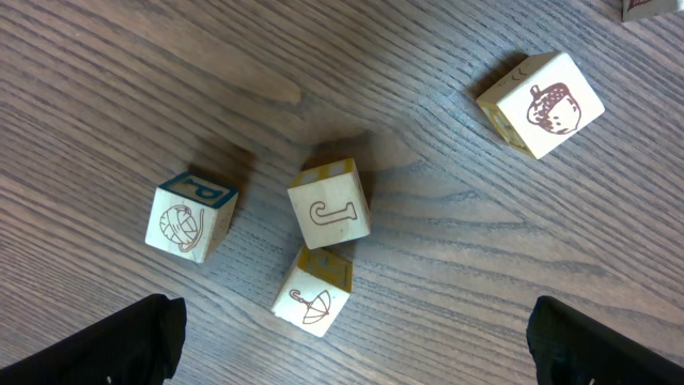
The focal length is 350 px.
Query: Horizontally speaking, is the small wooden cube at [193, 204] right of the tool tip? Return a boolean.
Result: false
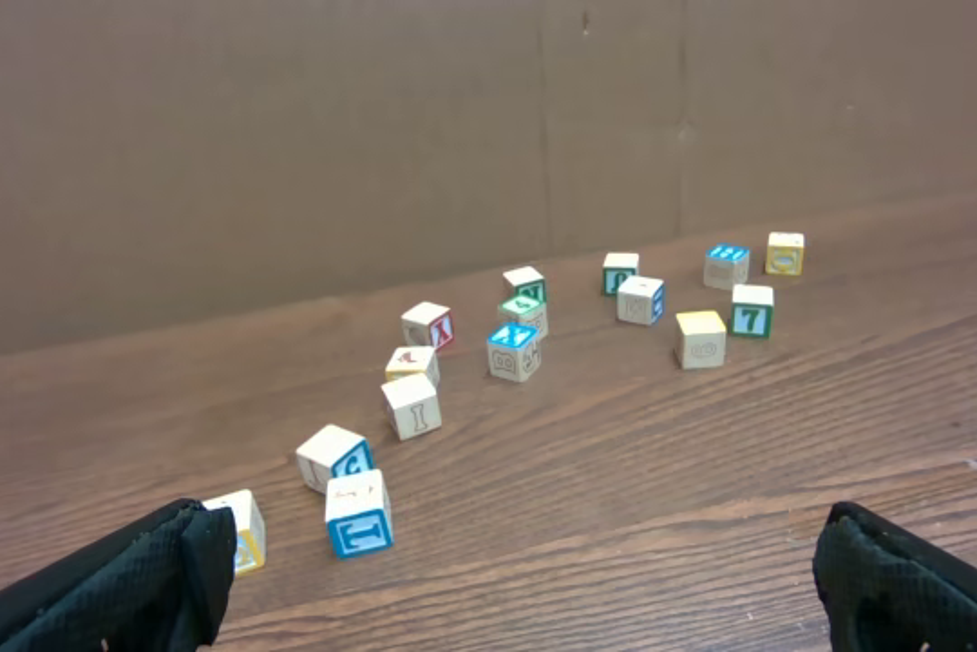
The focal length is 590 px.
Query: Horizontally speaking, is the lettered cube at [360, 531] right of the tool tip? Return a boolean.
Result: false
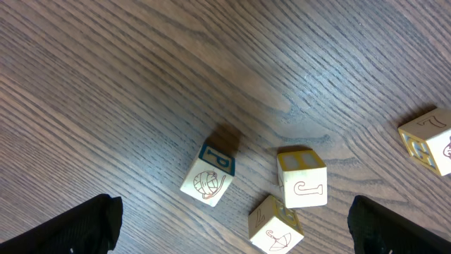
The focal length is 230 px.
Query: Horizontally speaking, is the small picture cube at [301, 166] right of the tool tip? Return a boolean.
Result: true
